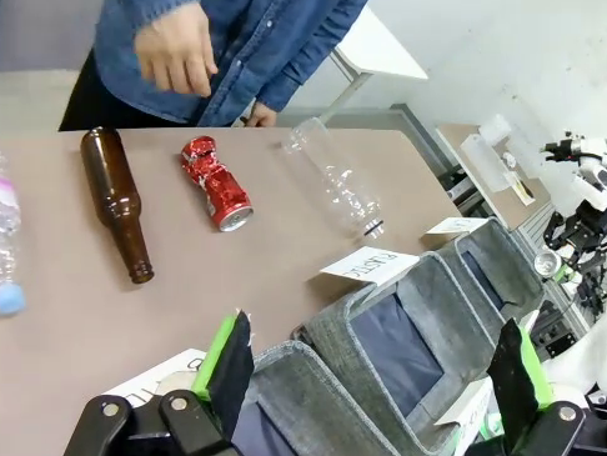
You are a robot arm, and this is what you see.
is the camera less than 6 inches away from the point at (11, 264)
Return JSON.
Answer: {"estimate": false}
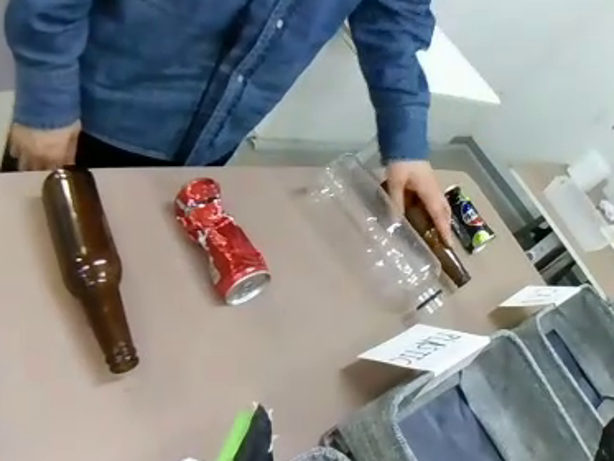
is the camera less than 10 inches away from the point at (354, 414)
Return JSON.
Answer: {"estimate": false}
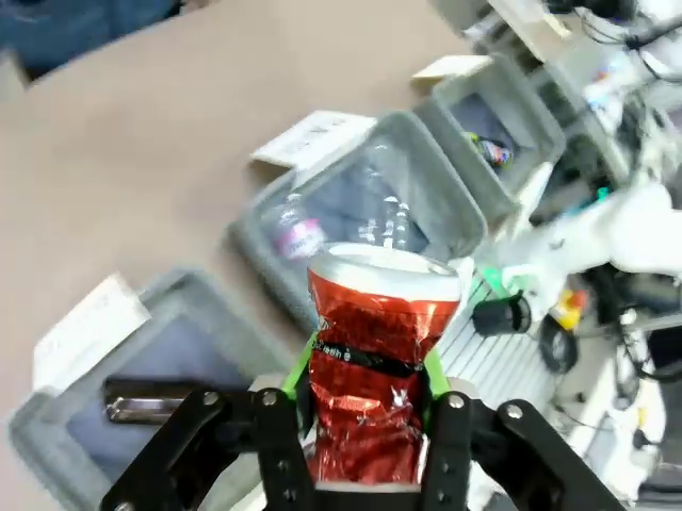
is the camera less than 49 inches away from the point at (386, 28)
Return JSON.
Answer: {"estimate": true}
